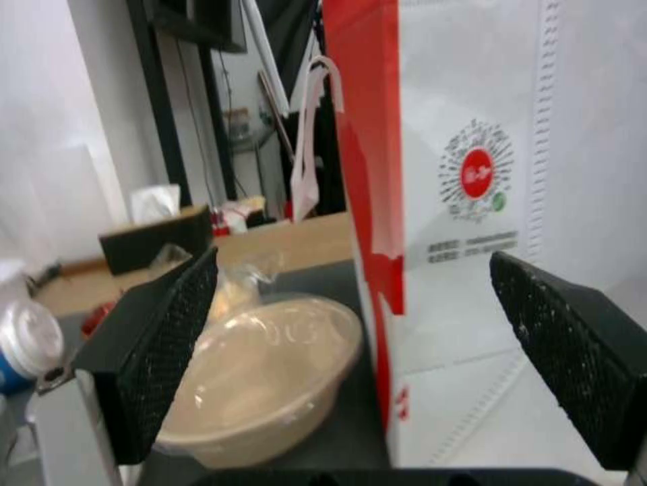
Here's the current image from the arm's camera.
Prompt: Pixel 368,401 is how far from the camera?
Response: The range from the camera to pixel 368,401 is 36.4 centimetres.

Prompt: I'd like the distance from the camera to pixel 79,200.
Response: Pixel 79,200 has a depth from the camera of 79.4 centimetres.

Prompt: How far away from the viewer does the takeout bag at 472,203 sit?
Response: Relative to the camera, the takeout bag at 472,203 sits at a depth of 19.6 centimetres.

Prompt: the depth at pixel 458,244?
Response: From the viewpoint of this photo, pixel 458,244 is 20.4 centimetres away.

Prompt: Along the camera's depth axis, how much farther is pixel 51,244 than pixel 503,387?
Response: The camera's distance to pixel 51,244 is greater than its distance to pixel 503,387 by 62.3 centimetres.

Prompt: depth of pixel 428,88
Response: From the look of it, pixel 428,88 is 17.3 centimetres from the camera.

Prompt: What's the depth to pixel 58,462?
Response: Pixel 58,462 appears at a camera distance of 6.1 centimetres.

